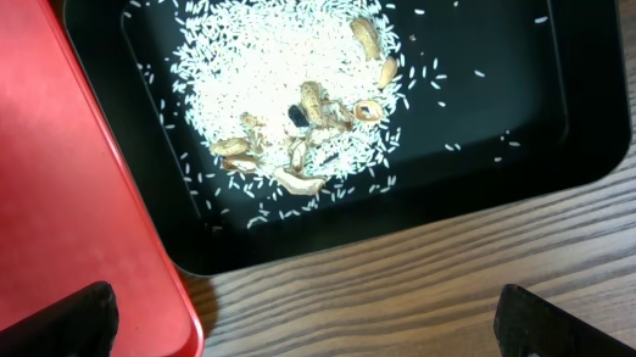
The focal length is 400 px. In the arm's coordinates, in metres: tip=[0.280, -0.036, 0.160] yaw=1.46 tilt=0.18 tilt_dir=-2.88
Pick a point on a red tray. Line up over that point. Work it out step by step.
Red tray: at (37, 229)
Spot straight below the gripper: (324, 146)
Gap right in the picture ≈ -0.215 m
Gap up in the picture ≈ -0.072 m
Picture right, in the arm's axes = (cos(yaw), sin(yaw)) = (cos(1.46), sin(1.46)) = (0.111, 0.994)
Picture up, in the arm's axes = (-sin(yaw), cos(yaw)) = (-0.994, 0.111)
Move = gap right * picture right + gap up * picture up = -0.215 * (0.111, 0.994) + (-0.072) * (-0.994, 0.111) = (0.048, -0.222) m
Target = tip + move = (0.280, -0.036) + (0.048, -0.222) = (0.328, -0.258) m
Length of the move = sqrt(0.048^2 + (-0.222)^2) = 0.227 m
Lined up already (within 0.02 m)? 0.227 >= 0.02, so no
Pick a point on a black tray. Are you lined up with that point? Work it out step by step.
Black tray: at (546, 102)
Spot straight below the gripper: (324, 146)
Gap right in the picture ≈ 0.133 m
Gap up in the picture ≈ 0.031 m
Picture right, in the arm's axes = (cos(yaw), sin(yaw)) = (cos(1.46), sin(1.46)) = (0.111, 0.994)
Picture up, in the arm's axes = (-sin(yaw), cos(yaw)) = (-0.994, 0.111)
Move = gap right * picture right + gap up * picture up = 0.133 * (0.111, 0.994) + 0.031 * (-0.994, 0.111) = (-0.016, 0.136) m
Target = tip + move = (0.280, -0.036) + (-0.016, 0.136) = (0.264, 0.100) m
Length of the move = sqrt((-0.016)^2 + 0.136^2) = 0.137 m
Lined up (within 0.02 m)? 0.137 >= 0.02, so no
